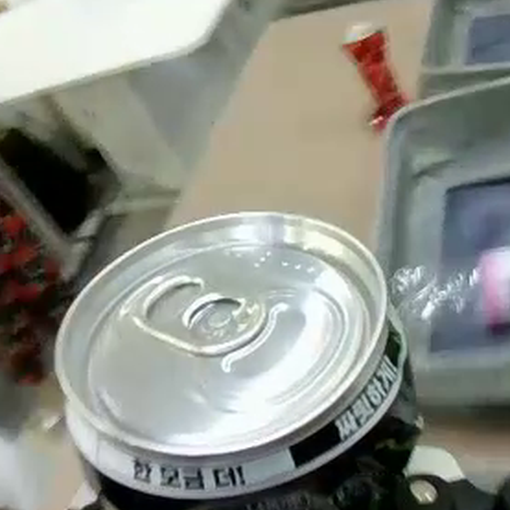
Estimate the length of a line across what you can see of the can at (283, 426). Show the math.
Actual size ≈ 5.2 cm
Edges: (87, 471), (413, 398)
Size in pixels = √((413 - 87)² + (471 - 398)²) = 334 px
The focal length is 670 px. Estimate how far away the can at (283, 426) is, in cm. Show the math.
Distance from the camera = focal length · actual size / size in pixels = 670 · 5.2 / 334 = 10.4 cm
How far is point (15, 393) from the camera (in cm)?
189.2
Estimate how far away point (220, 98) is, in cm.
245.9
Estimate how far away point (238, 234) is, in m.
0.120
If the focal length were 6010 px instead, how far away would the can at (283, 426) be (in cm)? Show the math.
Distance from the camera = focal length · actual size / size in pixels = 6010 · 5.2 / 334 = 93.6 cm
